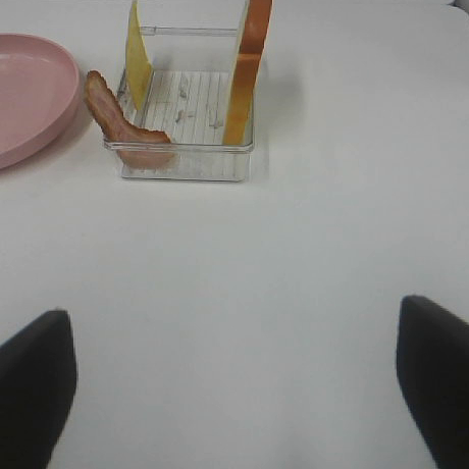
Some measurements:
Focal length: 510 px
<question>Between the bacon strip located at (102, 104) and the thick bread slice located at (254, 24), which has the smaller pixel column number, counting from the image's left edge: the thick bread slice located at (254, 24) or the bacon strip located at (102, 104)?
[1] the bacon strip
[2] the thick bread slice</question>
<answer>1</answer>
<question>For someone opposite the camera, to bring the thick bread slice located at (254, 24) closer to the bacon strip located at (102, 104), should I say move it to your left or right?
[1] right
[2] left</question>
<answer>1</answer>
